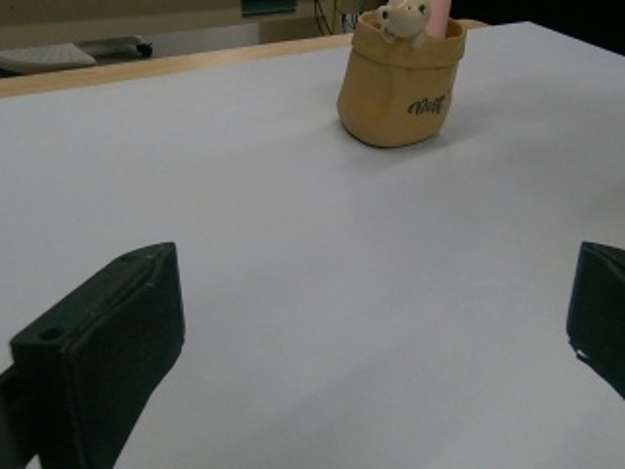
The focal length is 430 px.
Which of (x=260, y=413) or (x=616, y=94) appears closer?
(x=260, y=413)

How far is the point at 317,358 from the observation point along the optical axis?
0.582 feet

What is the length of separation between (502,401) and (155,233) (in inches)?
7.27

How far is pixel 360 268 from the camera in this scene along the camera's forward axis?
0.218 m

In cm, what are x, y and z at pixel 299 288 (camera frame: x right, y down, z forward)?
(-0.6, 2.6, 20.6)

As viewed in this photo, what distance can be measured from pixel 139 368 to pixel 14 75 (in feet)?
6.865

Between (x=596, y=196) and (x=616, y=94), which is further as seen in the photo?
(x=616, y=94)

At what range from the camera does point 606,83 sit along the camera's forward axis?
449 mm

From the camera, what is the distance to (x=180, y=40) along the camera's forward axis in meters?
2.061

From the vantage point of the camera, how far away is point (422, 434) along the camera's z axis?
0.155 meters

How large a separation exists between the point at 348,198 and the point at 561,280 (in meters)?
0.127

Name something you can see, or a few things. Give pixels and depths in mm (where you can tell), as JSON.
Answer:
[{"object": "white counter", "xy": [208, 176], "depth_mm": 272}, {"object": "little plush toy", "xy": [403, 18]}]

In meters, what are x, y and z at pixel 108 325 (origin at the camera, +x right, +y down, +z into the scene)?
(-0.031, 0.014, 0.065)

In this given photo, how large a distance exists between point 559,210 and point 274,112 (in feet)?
0.727

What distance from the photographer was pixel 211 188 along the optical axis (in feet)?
0.862

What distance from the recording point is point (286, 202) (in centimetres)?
25.6

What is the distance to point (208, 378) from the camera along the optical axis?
16.8cm

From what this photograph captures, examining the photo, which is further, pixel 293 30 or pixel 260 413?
pixel 293 30
